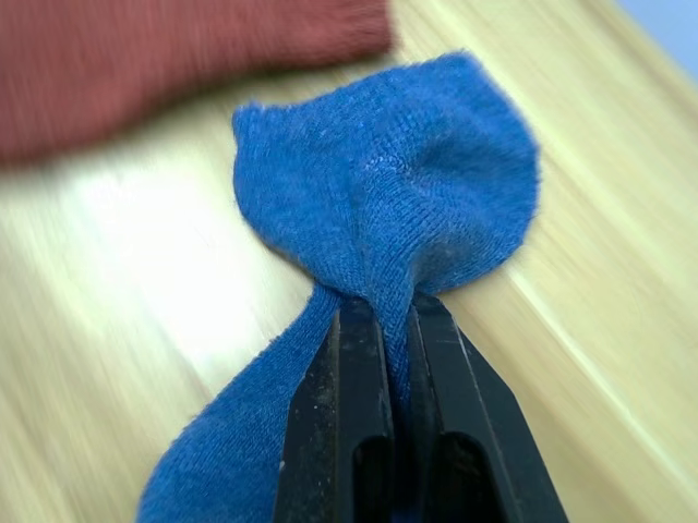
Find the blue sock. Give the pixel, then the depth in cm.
(382, 218), 9 cm
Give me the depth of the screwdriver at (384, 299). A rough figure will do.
not in view
